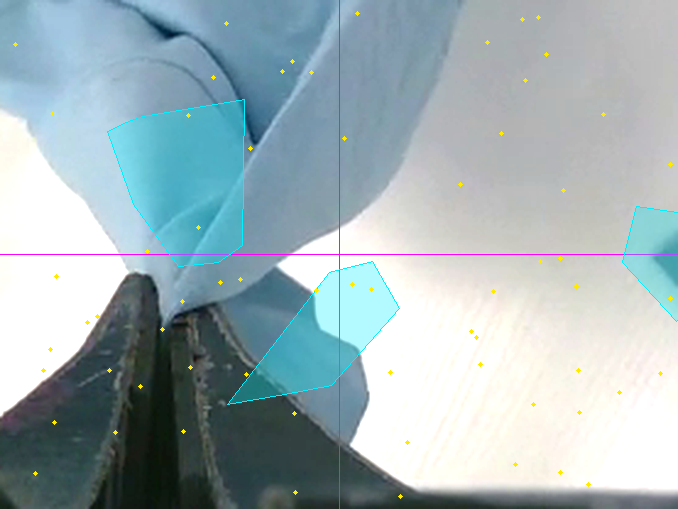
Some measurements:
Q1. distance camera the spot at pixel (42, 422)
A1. 8.7cm

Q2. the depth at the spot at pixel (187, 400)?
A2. 9.6cm

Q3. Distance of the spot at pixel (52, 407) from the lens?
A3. 9.1cm

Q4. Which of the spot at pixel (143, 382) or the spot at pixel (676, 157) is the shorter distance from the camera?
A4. The spot at pixel (143, 382)

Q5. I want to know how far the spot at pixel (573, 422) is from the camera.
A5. 35.7cm

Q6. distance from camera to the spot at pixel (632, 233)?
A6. 34.9cm

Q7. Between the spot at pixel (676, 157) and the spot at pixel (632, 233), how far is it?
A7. 2.9cm

